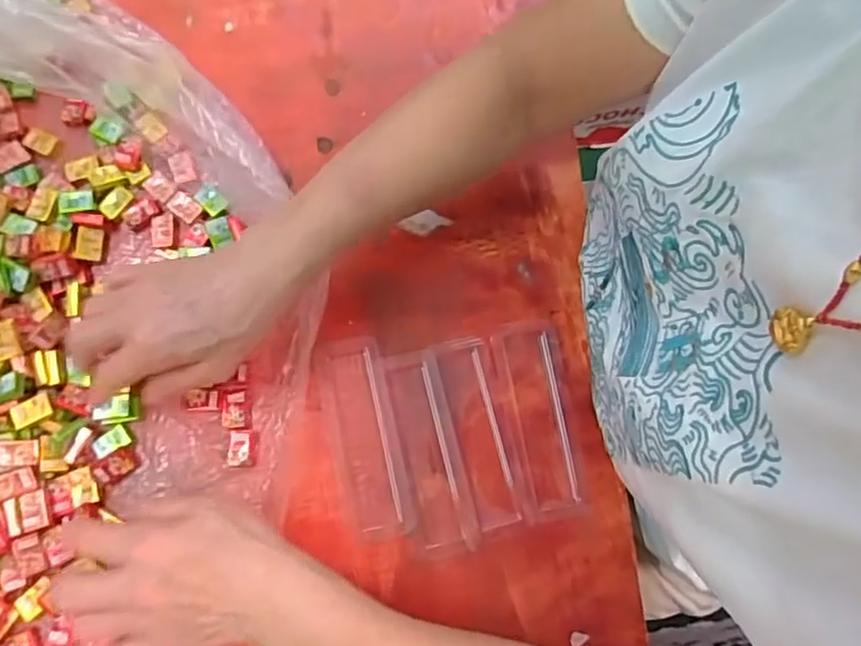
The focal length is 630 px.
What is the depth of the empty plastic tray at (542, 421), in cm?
44.9
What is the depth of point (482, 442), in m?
0.440
